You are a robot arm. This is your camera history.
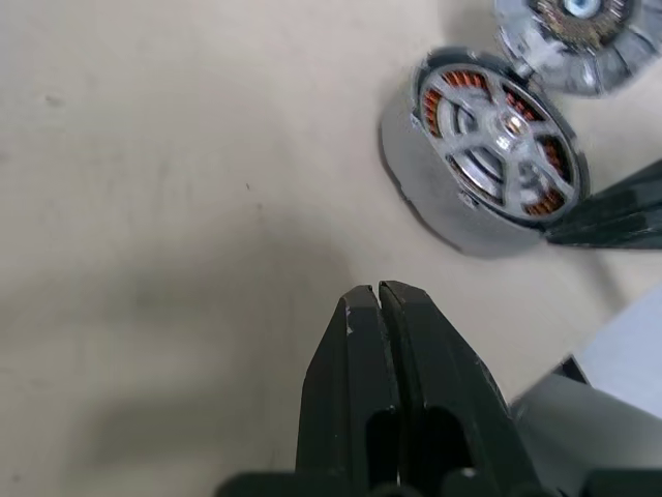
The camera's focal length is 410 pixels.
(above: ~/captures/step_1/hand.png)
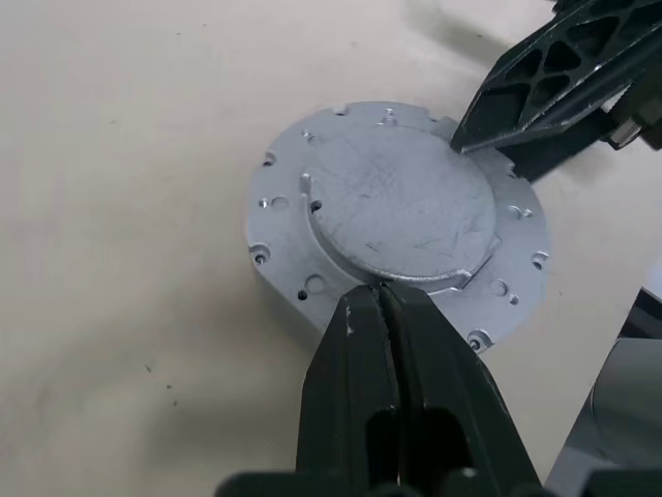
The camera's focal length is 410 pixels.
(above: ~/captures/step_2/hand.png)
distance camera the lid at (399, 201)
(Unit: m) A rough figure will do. 0.12 m.
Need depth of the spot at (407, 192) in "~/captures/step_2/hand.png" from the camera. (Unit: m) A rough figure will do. 0.12 m.
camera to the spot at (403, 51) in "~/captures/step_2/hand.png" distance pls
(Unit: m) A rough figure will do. 0.23 m.
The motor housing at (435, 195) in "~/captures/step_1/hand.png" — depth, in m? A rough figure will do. 0.15 m.
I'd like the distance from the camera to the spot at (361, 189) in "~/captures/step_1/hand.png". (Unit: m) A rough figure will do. 0.15 m.
